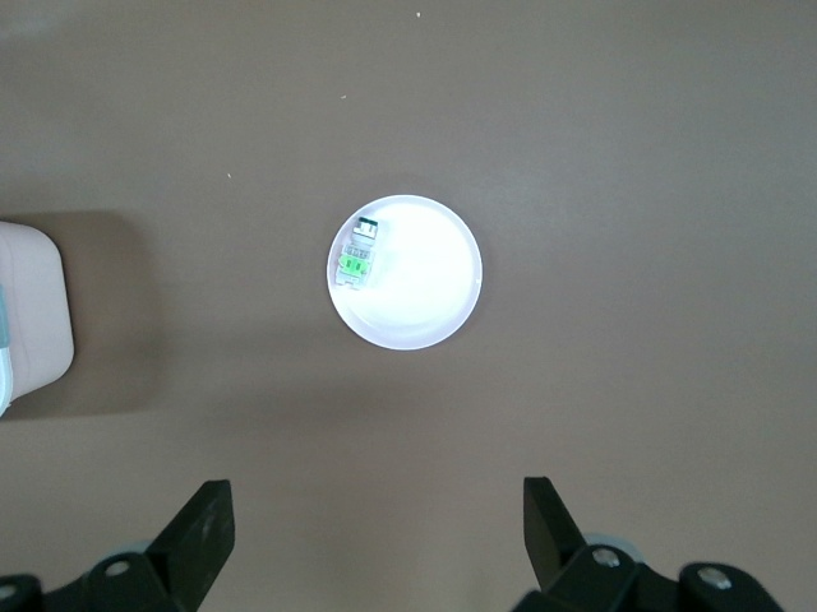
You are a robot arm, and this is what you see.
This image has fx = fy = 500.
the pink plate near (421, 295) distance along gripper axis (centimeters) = 44.8
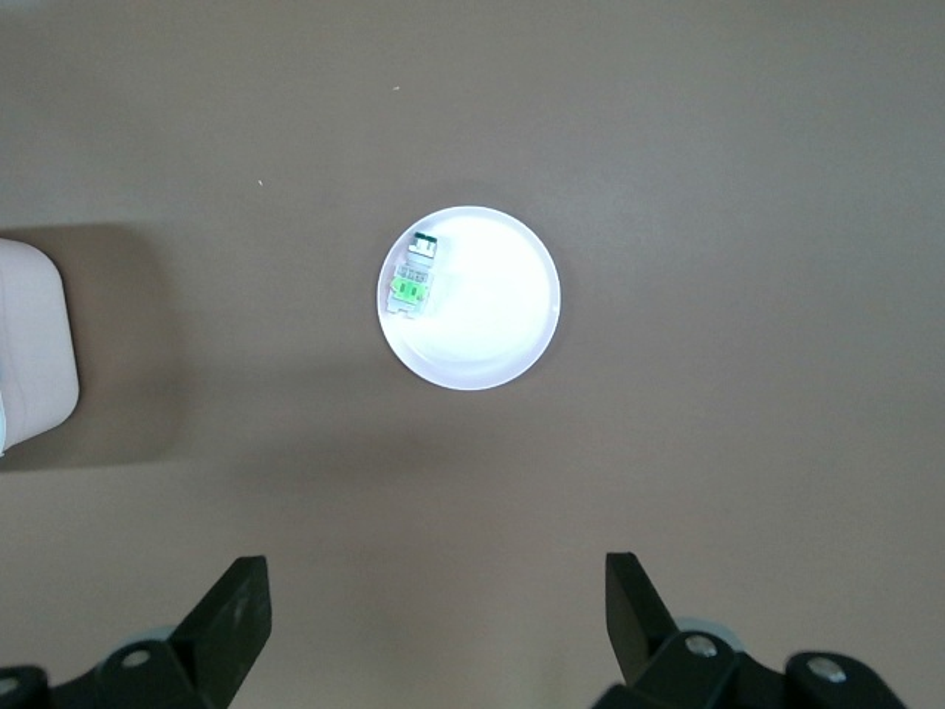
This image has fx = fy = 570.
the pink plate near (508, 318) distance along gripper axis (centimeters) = 43.5
